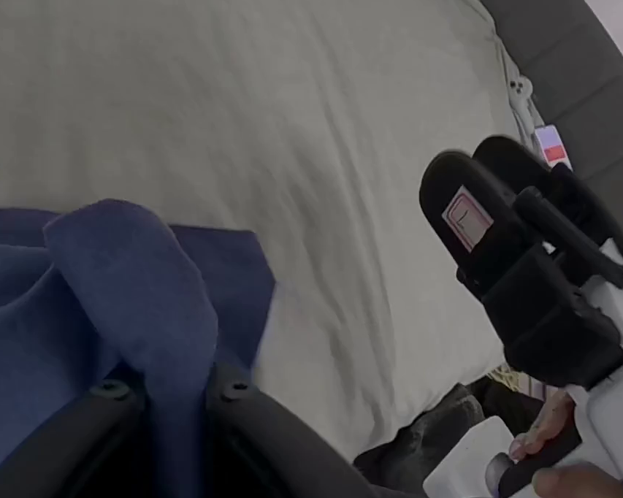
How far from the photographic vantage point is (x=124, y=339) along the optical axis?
0.099 metres

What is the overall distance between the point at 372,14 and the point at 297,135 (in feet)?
1.118

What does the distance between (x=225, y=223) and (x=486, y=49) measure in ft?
2.974

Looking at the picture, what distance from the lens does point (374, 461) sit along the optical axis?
402mm

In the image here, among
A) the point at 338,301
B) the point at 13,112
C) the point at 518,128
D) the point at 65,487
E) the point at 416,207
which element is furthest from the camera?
the point at 518,128

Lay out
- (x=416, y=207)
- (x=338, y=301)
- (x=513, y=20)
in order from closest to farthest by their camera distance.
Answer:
(x=338, y=301) → (x=416, y=207) → (x=513, y=20)

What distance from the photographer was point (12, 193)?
0.590 feet

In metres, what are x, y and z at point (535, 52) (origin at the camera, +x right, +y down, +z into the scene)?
(0.618, -0.459, 0.925)

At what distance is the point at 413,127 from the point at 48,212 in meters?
0.433

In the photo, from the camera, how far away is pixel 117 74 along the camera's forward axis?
0.247 metres

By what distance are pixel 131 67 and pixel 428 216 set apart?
22.4 cm

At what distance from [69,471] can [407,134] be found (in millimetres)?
486

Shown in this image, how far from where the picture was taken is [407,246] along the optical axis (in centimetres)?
41.1

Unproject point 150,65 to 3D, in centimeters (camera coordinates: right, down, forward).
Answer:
(-11.4, -13.6, 26.8)

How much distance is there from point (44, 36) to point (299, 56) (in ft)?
0.838

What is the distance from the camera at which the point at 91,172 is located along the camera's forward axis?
0.710ft

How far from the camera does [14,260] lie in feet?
0.494

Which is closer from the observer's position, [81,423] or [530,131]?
[81,423]

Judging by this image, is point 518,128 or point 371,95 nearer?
point 371,95

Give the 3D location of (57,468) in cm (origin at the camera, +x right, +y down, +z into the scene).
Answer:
(-4.1, 4.1, 5.8)

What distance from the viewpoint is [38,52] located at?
0.682ft

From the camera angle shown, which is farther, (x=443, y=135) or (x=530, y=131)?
(x=530, y=131)

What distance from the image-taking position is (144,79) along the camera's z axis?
0.261 m
